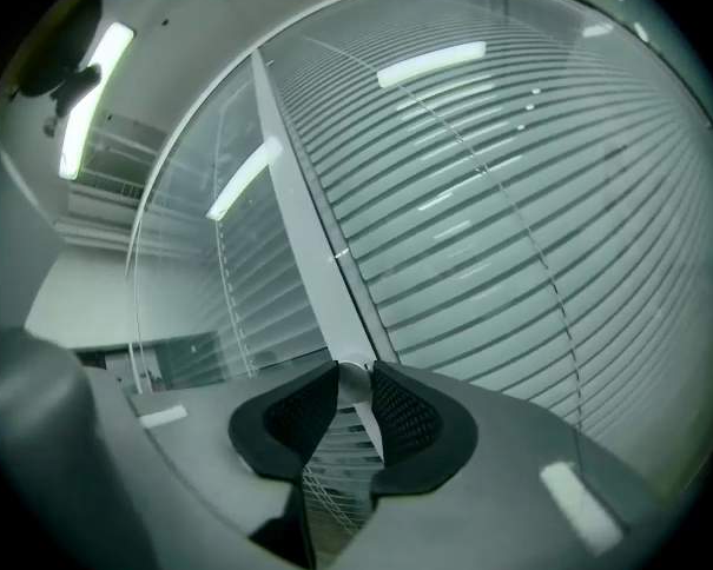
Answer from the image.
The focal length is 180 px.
Prompt: Range to point <210, 224>? Give it in centimeters. Number only.
Response: 25.5

Prompt: Give a pixel on the small silver knob, and its distance along the optical axis in centimeters.
Response: <349, 384>, 10.8 cm

Prompt: In terms of depth, which comes first from the camera: point <500, 310> or point <239, 362>?
Response: point <500, 310>

